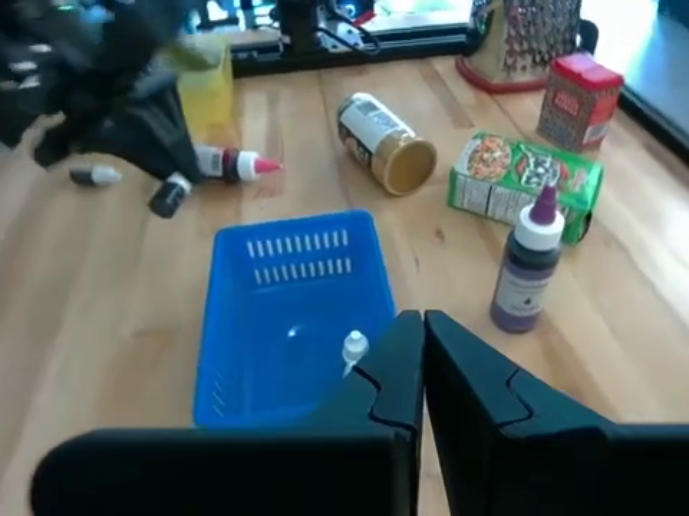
the red-tipped bottle located at <237, 164> distance to camera (mm): 461
camera depth of pixel <560, 326> (mm): 326
pixel <554, 320> z-depth (mm): 331
pixel <85, 351> depth (mm): 349
